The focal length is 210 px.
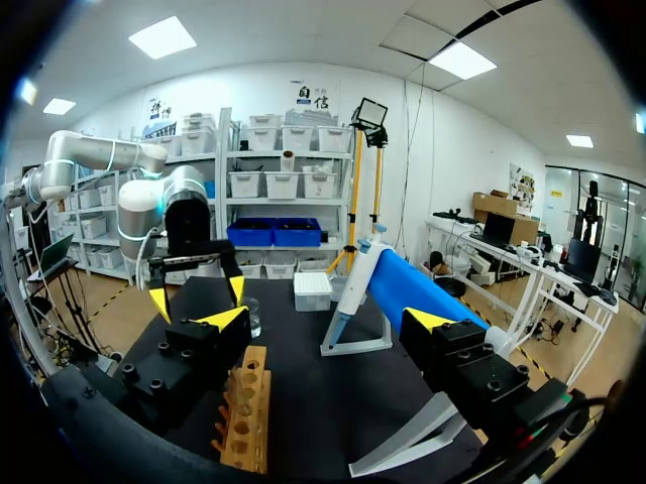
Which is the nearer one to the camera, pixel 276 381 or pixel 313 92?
pixel 276 381

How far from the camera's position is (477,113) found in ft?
7.818

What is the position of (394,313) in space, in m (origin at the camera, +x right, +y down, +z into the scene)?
(0.078, 0.089, 0.228)

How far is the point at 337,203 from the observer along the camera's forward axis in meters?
1.899

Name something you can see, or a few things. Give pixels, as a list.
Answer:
- clear beaker [252,318]

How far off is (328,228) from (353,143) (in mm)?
1039

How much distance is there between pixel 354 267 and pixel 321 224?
216.5 centimetres

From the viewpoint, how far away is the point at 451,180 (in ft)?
8.491

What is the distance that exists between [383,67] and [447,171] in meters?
1.655

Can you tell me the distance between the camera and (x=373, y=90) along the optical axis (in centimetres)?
212.7

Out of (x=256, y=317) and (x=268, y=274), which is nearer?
(x=256, y=317)

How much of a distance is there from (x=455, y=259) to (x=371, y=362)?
2.623m

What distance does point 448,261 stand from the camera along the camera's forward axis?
97.27 inches

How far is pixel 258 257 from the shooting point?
2.176 metres

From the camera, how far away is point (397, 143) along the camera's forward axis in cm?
233.2

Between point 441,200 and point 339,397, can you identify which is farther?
point 441,200

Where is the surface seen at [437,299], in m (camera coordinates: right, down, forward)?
(0.100, 0.058, 0.170)

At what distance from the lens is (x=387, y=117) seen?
2.237 metres
